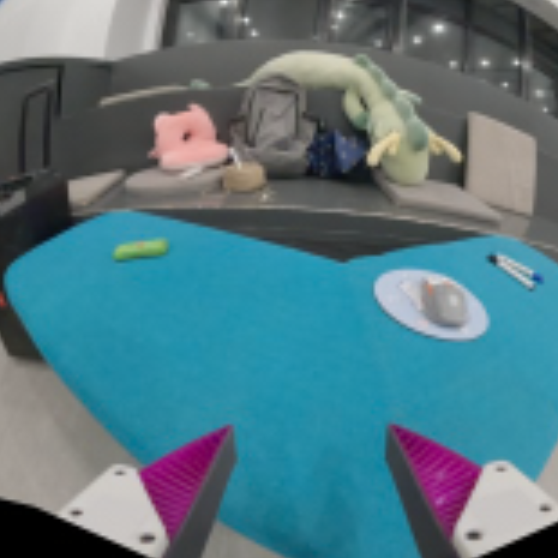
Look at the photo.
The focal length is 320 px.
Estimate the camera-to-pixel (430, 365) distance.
34.5 cm.
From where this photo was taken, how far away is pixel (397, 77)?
154.8 cm.
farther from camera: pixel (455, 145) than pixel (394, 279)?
Yes.
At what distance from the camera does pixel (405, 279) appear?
52.4 cm.
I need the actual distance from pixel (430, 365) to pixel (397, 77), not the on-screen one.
189.7 cm.
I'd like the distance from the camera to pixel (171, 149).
117.2 cm.
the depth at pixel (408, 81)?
154.9 cm.
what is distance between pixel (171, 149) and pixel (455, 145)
129.2 cm.
